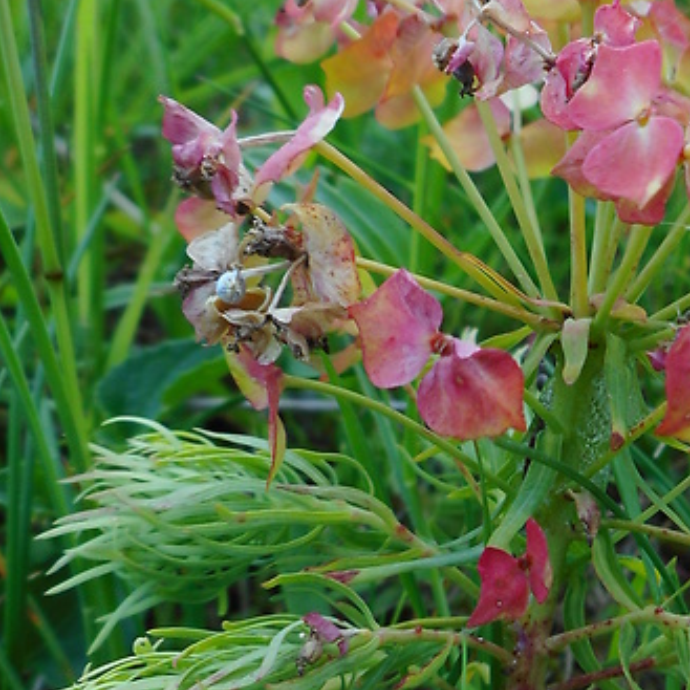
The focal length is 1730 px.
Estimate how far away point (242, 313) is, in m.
0.122
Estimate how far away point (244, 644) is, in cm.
13.1
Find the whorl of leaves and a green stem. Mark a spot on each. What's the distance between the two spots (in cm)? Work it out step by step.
Whorl of leaves: at (208, 516), depth ≈ 13.4 cm
Green stem: at (426, 229), depth ≈ 13.2 cm
Offset in the image plane ≈ 2.8 cm
Depth offset = 13.4 − 13.2 = 0.2 cm
Distance = √(offset in the image plane² + depth offset²) = √(2.8² + 0.2²) = 2.8 cm
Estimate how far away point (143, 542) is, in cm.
13.1
